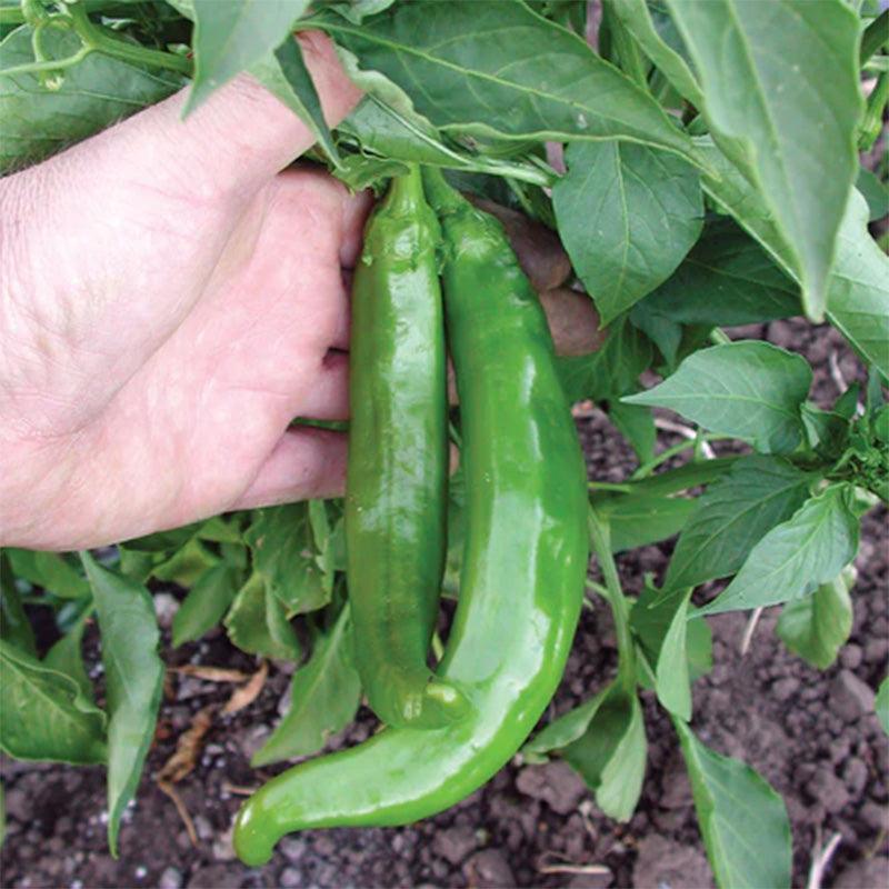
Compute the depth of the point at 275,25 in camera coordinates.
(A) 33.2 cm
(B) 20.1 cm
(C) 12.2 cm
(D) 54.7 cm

(A) 33.2 cm

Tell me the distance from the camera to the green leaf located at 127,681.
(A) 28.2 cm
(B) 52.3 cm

(B) 52.3 cm

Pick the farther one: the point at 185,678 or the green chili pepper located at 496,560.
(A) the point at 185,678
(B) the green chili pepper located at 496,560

(A) the point at 185,678

